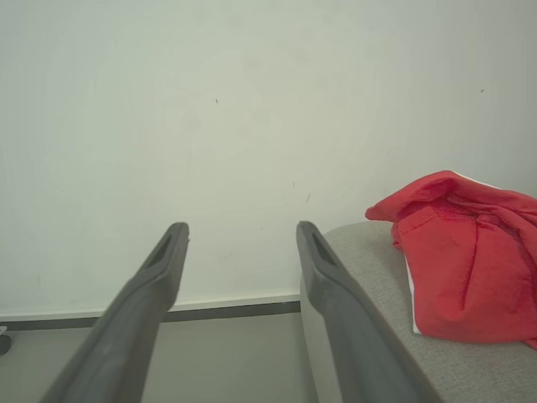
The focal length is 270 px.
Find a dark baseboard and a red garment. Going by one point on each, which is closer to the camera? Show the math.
Dark baseboard: pixel (277, 308), depth ~ 78.6 cm
Red garment: pixel (509, 253), depth ~ 25.0 cm
Depths: 25.0 < 78.6
Closer to the camera: red garment
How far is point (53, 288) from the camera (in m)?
0.795
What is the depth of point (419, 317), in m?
0.275
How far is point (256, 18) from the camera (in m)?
0.517
